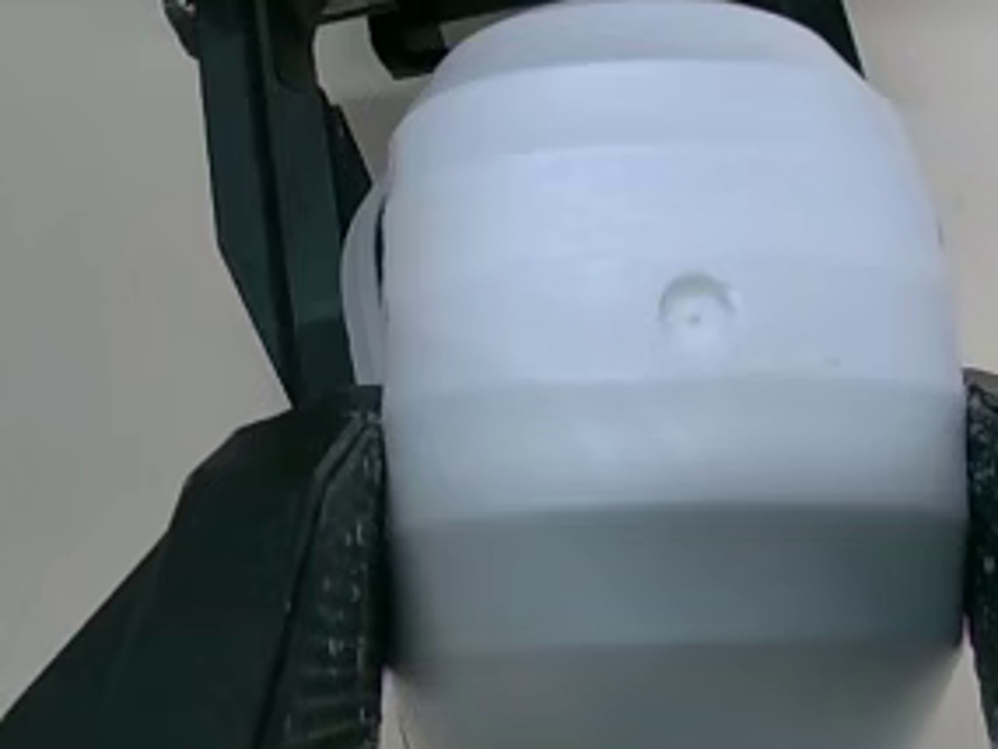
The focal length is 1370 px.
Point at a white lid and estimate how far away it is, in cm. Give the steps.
Pixel: (653, 285)
Edge pixels: (387, 471), (964, 402)
Size in pixels = √((964 - 387)² + (471 - 402)²) = 581 px
Actual size ≈ 3.9 cm
Depth = focal length · actual size / size in pixels = 1370 · 3.9 / 581 = 9.2 cm
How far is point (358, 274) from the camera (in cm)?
13.4
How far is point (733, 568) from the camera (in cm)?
8.4
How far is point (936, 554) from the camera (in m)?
0.089
